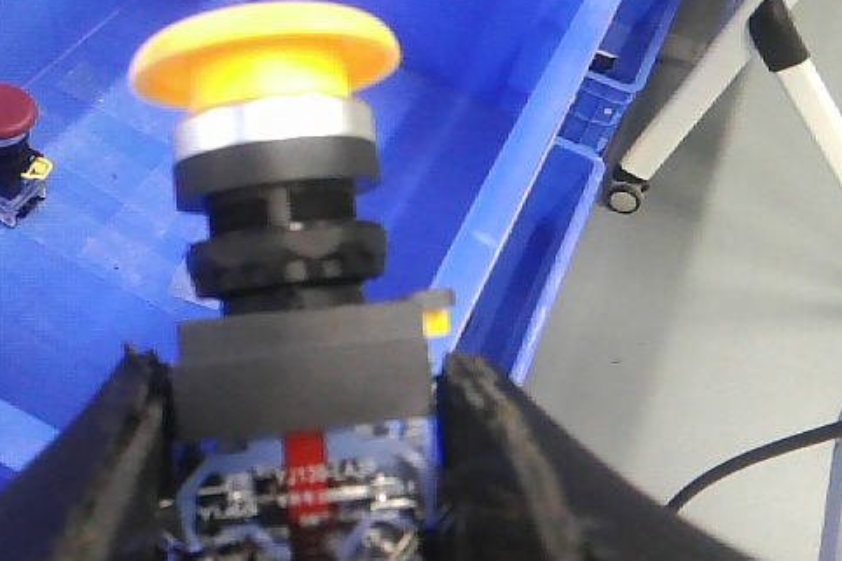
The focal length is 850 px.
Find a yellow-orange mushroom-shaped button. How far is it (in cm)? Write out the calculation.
Pixel: (271, 48)
Edges: (131, 67), (395, 40)
Size in the image = sqrt((395 - 131)^2 + (67 - 40)^2) = 265 px
Real size: about 3.4 cm
Depth = focal length * real size / size in the image = 850 * 3.4 / 265 = 10.9 cm
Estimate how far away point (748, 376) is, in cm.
124.4
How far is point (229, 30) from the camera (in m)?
0.103
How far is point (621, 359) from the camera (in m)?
1.260
